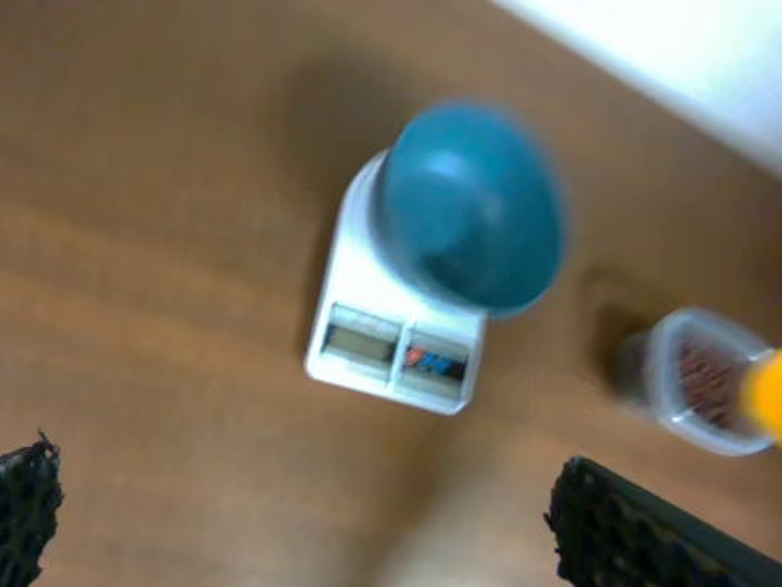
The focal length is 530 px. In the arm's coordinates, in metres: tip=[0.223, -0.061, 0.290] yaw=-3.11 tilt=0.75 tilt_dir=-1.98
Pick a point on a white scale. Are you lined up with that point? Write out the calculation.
White scale: pixel (396, 341)
Spot straight below the gripper: (152, 423)
Error right in the image ≈ 0.191 m
Error up in the image ≈ 0.067 m
Image right, in the arm's axes = (cos(yaw), sin(yaw)) = (cos(-3.11), sin(-3.11)) = (-1.000, -0.032)
Image up, in the arm's axes = (-sin(yaw), cos(yaw)) = (0.032, -1.000)
Move = error right · image right + error up · image up = 0.191 · (-1.000, -0.032) + 0.067 · (0.032, -1.000) = (-0.189, -0.073) m
New position = tip + move = (0.223, -0.061) + (-0.189, -0.073) = (0.034, -0.134) m
Distance to move = √((-0.189)² + (-0.073)²) = 0.203 m
Lined up (within 0.02 m)? 0.203 ≥ 0.02, so no
